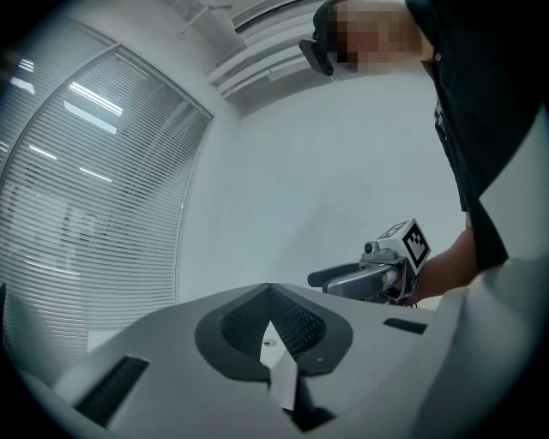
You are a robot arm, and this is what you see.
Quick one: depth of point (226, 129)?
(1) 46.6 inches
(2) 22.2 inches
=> (1) 46.6 inches
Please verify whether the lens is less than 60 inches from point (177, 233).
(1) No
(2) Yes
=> (2) Yes
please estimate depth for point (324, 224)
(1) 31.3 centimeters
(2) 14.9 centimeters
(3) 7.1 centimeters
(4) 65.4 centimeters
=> (4) 65.4 centimeters
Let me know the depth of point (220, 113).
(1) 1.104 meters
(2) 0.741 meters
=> (1) 1.104 meters
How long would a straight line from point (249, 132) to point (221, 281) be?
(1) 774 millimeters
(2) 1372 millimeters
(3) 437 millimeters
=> (2) 1372 millimeters
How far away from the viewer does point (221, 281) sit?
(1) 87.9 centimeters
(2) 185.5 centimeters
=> (1) 87.9 centimeters
